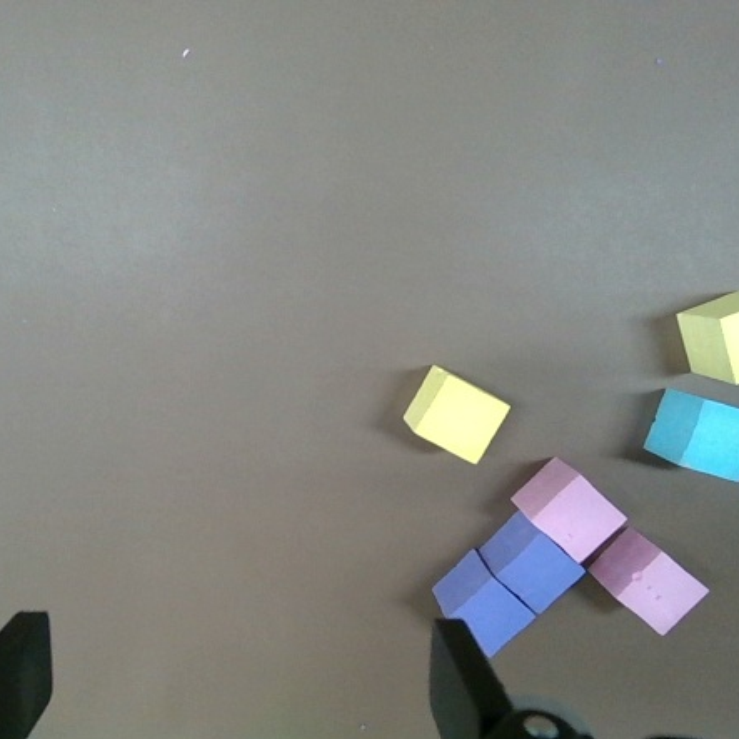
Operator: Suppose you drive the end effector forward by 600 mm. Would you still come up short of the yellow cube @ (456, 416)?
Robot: Nope.
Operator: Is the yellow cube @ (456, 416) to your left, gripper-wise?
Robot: Nope.
